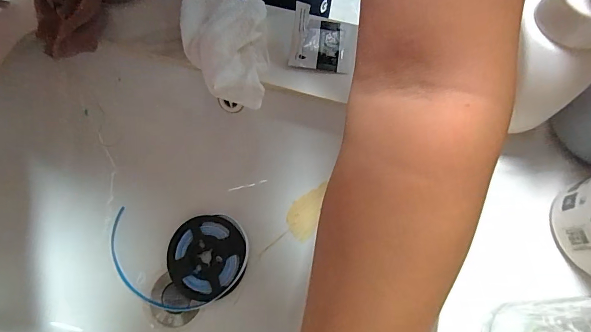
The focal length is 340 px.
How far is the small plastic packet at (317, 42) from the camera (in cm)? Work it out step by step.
Edge pixels: (306, 4), (307, 69)
Actual span: about 6.3 cm
Span in the image = sqrt((307 - 306)^2 + (69 - 4)^2) = 65 px
Depth = focal length * actual span / span in the image = 340 * 6.3 / 65 = 33.0 cm
